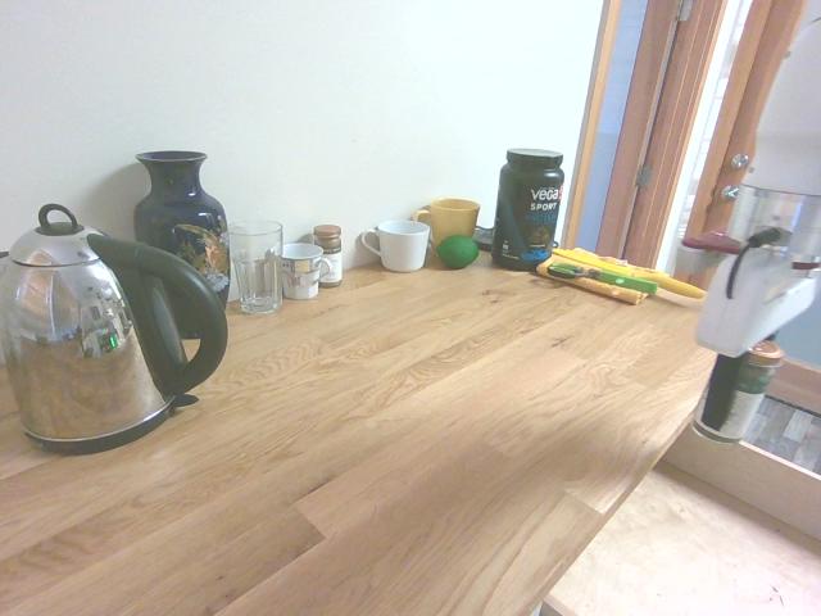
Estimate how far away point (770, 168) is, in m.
0.403
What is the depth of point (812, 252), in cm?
39.6
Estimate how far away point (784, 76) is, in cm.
38.9
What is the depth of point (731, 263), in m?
0.393
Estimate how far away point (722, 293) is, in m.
0.393
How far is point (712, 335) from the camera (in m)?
0.402
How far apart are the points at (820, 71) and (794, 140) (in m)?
0.048
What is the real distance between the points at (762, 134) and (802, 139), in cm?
3.3
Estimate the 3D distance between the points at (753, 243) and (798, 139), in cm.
8.7
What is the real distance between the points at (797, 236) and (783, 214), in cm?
2.0
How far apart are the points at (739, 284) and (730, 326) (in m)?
0.033
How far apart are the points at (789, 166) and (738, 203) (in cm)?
4.9
